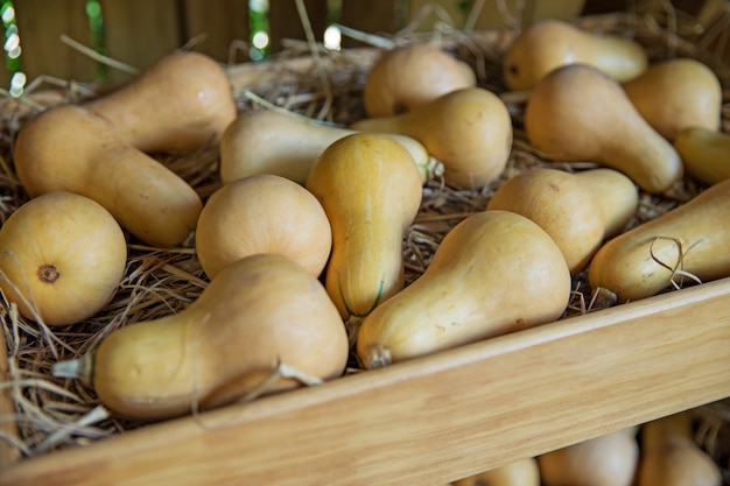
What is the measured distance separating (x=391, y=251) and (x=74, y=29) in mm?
966

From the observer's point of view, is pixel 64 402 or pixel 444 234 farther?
pixel 444 234

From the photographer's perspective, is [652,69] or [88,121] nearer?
[88,121]

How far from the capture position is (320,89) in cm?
114

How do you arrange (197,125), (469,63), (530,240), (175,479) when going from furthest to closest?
(469,63)
(197,125)
(530,240)
(175,479)

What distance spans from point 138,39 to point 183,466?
1.11 meters

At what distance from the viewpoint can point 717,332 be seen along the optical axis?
0.71m

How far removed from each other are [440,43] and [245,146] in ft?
1.71

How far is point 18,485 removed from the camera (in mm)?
482

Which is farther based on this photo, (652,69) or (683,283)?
(652,69)

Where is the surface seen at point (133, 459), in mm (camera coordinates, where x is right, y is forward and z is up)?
(-158, 507, -148)

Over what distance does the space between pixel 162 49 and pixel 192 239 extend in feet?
2.59

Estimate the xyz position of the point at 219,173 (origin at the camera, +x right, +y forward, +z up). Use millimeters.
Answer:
(-183, 937, 88)

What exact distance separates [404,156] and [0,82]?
931 mm

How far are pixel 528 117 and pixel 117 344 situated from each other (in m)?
0.65

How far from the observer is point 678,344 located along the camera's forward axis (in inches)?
27.3

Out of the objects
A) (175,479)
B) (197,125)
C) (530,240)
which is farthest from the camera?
(197,125)

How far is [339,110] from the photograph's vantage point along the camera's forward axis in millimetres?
1116

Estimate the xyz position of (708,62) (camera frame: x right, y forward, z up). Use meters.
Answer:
(0.56, 1.21, 0.29)

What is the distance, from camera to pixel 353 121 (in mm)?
1090

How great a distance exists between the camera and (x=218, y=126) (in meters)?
0.96

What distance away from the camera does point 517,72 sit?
115 cm

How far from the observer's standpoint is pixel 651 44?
4.19 ft
